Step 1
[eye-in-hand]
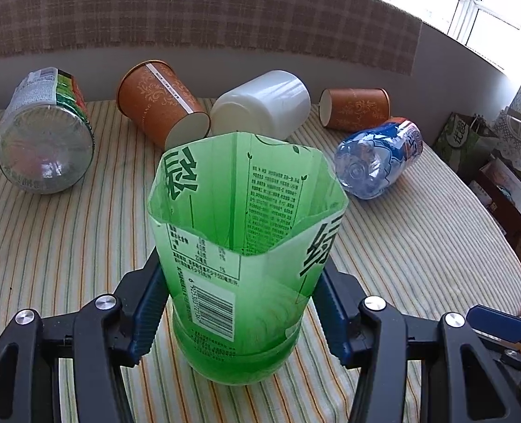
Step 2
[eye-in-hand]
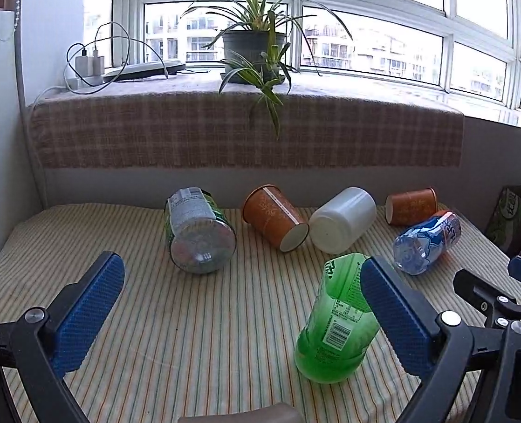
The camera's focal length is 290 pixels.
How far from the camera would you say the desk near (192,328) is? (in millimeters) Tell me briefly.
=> Depth: 278 mm.
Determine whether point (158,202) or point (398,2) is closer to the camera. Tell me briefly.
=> Going with point (158,202).
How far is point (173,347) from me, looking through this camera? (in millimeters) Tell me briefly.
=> Around 254 mm.
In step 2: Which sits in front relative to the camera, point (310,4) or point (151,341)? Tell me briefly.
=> Closer: point (151,341)
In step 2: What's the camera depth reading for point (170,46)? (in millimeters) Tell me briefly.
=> It's roughly 1023 mm from the lens.
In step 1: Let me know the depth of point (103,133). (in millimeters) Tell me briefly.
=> Approximately 255 mm.
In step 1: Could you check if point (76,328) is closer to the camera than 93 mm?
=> Yes
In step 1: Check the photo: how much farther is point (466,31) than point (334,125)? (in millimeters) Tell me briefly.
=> 895 mm farther.
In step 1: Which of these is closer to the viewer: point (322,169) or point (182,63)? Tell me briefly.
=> Point (322,169) is closer to the camera.
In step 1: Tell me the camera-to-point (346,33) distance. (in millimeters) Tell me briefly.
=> I'd say 379 mm.
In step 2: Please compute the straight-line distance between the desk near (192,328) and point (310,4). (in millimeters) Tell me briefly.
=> Roughly 1243 mm.
